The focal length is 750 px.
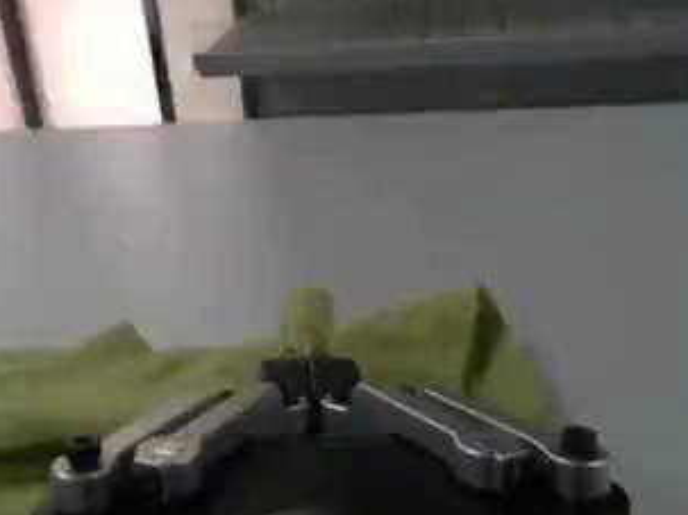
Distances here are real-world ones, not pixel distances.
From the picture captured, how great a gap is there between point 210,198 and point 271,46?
2.487 feet

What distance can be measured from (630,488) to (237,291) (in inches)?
8.02

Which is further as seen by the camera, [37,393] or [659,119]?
[659,119]

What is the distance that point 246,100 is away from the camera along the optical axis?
5.108 ft

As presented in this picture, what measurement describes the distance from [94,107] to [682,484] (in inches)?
73.89

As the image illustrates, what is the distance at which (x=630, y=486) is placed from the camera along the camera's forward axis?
0.834ft

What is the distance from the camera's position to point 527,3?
1.256m

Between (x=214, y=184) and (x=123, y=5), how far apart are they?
4.713ft

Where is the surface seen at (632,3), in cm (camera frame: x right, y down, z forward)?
(45.7, -40.5, 120.5)

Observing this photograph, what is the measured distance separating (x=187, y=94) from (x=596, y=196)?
1453 millimetres

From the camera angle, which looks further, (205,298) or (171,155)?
(171,155)

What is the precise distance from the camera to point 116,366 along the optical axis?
317 mm

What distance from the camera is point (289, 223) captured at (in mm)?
448

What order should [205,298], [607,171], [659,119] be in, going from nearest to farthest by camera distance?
[205,298]
[607,171]
[659,119]

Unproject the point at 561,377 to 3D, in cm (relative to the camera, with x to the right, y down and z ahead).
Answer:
(8.5, 4.7, 30.5)

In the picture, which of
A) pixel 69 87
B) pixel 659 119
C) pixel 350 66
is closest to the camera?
pixel 659 119

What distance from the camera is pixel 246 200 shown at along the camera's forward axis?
48.5 cm

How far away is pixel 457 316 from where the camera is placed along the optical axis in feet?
1.048

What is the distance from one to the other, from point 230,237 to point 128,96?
5.135 feet

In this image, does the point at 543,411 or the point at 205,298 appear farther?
the point at 205,298

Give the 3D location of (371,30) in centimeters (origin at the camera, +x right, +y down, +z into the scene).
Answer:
(4.3, -36.7, 120.3)

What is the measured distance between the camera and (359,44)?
44.96 inches

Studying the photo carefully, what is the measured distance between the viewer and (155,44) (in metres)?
1.077
